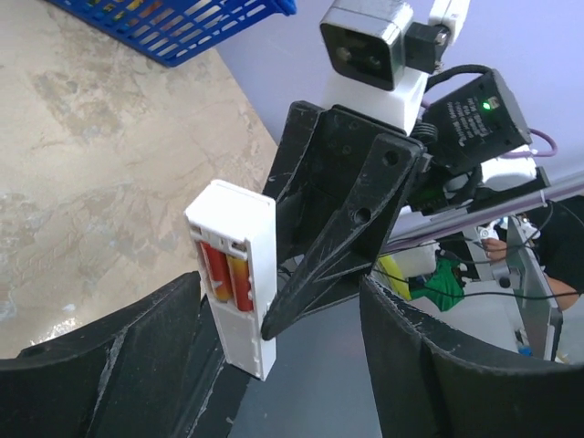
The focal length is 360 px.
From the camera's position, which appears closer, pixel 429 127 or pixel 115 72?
pixel 429 127

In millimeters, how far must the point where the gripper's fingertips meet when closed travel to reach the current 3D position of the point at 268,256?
11

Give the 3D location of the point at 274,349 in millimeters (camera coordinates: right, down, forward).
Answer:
(-15, 80, 222)

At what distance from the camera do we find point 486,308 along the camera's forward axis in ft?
9.305

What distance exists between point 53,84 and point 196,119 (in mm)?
210

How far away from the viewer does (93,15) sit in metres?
0.422

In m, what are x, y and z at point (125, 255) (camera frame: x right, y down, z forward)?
(-0.182, 0.036, 0.373)

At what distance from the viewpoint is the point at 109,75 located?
43.4 cm

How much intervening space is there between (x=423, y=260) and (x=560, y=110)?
56.3cm

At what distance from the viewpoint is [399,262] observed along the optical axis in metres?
1.084

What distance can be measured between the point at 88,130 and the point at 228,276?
1.074ft

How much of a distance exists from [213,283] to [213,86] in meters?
0.541

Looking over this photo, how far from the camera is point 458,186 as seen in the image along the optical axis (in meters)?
0.310

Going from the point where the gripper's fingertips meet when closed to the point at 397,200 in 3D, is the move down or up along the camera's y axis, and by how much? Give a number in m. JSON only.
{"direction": "up", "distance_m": 0.036}

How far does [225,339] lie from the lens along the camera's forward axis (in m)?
0.205

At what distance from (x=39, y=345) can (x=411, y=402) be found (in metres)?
0.083

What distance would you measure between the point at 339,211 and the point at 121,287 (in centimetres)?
27.2

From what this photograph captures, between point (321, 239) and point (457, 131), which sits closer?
point (321, 239)

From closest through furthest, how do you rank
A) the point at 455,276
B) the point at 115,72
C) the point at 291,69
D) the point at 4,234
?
the point at 4,234, the point at 115,72, the point at 291,69, the point at 455,276

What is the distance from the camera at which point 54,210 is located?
1.073 ft

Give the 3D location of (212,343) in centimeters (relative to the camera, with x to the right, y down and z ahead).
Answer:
(-10.3, 14.6, 42.6)

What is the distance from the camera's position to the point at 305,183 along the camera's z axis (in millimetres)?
225

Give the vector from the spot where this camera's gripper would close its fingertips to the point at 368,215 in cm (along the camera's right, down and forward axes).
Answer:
(4.5, -2.8, 3.9)

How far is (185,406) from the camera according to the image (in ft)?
1.201

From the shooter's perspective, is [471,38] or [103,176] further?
[471,38]

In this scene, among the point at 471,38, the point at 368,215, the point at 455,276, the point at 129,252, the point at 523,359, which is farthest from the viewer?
the point at 455,276

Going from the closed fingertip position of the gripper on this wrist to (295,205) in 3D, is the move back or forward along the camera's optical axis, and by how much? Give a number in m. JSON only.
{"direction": "forward", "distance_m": 0.079}
